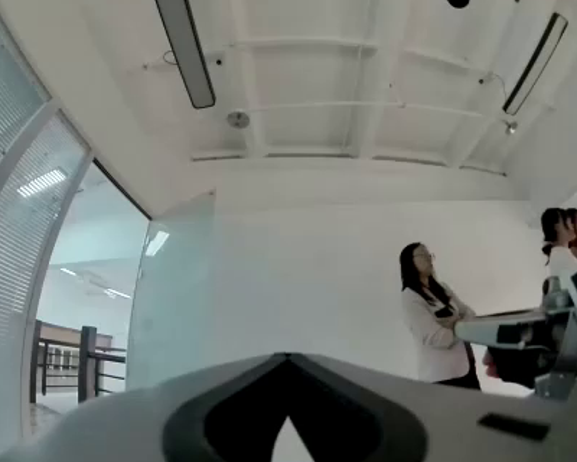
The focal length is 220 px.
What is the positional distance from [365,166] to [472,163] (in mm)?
2007

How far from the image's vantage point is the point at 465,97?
2.152 metres

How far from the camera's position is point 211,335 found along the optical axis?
5.732 ft

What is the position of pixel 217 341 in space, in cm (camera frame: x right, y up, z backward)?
(-63.3, -96.8, -172.1)

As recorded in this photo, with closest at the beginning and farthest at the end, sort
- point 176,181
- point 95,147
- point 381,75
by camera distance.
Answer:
point 95,147 < point 381,75 < point 176,181

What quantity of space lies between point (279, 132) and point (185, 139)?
1.314 meters

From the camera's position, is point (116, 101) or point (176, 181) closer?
point (116, 101)

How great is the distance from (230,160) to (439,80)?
2.900m

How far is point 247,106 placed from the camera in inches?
89.63

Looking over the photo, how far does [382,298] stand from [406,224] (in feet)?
2.909

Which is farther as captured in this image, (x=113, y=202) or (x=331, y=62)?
(x=113, y=202)

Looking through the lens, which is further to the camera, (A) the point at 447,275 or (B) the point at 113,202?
(B) the point at 113,202

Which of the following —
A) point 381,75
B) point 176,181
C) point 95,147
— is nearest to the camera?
point 95,147

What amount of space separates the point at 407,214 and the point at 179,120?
3030mm

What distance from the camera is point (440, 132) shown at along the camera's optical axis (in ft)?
8.731

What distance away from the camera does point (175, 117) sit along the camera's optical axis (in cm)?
246.3

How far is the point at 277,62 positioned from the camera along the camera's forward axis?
2.000 m

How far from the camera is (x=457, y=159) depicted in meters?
2.761

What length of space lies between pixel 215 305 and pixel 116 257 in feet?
5.374

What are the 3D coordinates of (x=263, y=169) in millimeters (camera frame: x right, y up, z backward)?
(-337, 826, -2864)

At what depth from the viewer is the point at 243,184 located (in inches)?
107.87

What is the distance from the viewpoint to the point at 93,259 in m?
2.358

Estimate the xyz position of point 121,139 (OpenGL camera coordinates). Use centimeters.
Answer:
(-141.9, 80.8, -153.9)
